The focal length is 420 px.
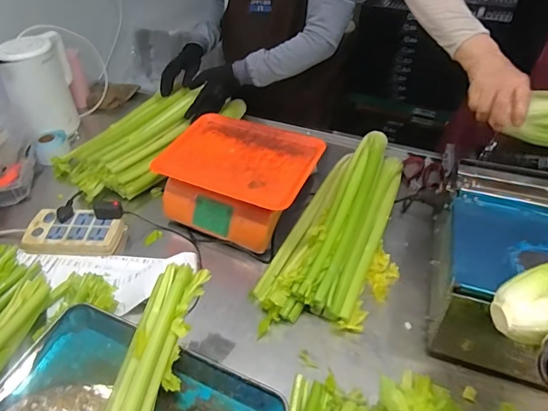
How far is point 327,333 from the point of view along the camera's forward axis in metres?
0.72

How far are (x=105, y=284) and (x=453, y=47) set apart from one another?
715mm

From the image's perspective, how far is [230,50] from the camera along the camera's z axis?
108.0 centimetres

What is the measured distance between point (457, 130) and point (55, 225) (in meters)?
0.88

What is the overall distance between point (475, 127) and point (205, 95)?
593 mm

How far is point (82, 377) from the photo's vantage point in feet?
1.73

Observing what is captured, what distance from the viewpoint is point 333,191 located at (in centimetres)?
86.2

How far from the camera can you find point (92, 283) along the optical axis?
675mm

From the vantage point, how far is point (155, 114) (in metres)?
0.99

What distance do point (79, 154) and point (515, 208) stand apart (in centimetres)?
84.4

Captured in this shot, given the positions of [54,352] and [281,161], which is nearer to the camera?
[54,352]

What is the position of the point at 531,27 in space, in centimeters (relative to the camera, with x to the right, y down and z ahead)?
(44.9, -31.7, 76.3)

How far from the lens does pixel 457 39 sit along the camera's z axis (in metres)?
0.73

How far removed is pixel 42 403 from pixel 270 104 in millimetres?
808

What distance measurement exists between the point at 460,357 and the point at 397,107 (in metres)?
1.14

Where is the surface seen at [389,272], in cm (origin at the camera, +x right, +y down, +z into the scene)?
(19.7, 11.2, 77.6)

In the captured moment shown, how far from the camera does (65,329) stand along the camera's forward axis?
1.857 ft

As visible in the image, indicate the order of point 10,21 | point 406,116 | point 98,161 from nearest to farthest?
point 98,161, point 10,21, point 406,116

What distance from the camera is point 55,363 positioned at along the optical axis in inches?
21.01

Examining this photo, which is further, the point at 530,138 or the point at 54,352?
the point at 530,138

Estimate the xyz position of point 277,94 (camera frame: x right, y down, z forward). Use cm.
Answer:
(0.6, -28.7, 106.0)

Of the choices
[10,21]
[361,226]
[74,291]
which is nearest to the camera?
[74,291]
